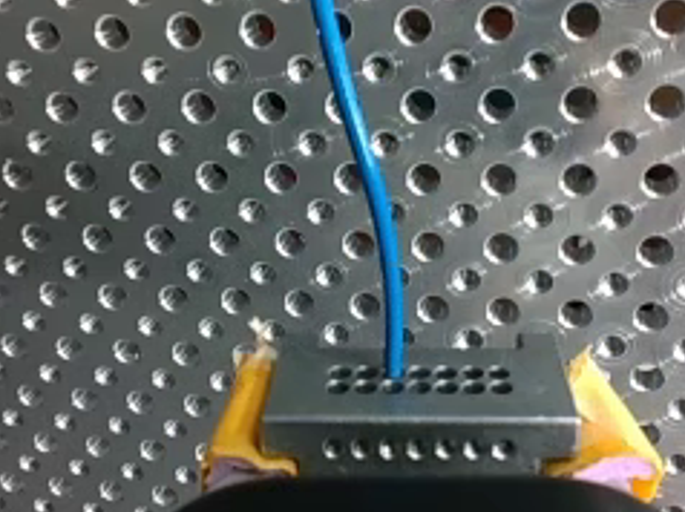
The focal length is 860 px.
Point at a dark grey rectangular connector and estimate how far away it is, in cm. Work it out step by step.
Location: (476, 418)
Edges: (269, 404), (574, 404)
Apparent size = 574 − 269 = 305 px
True size ≈ 4.3 cm
Depth = focal length × true size ÷ apparent size = 860 × 4.3 ÷ 305 = 12.1 cm
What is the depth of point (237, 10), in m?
0.217
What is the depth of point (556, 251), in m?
0.232
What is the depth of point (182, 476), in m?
0.302
